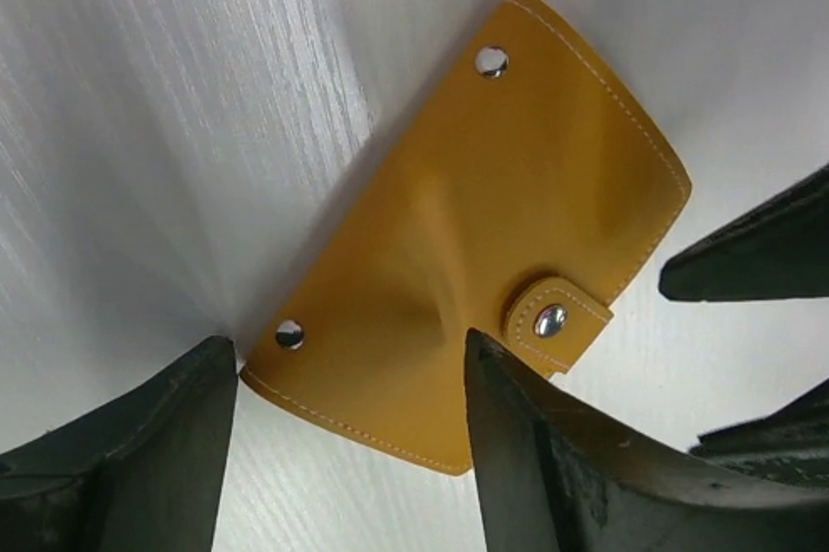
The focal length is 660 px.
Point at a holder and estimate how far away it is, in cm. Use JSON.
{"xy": [469, 232], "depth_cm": 15.0}
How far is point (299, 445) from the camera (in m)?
0.17
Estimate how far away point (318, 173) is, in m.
0.14
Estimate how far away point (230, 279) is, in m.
0.14
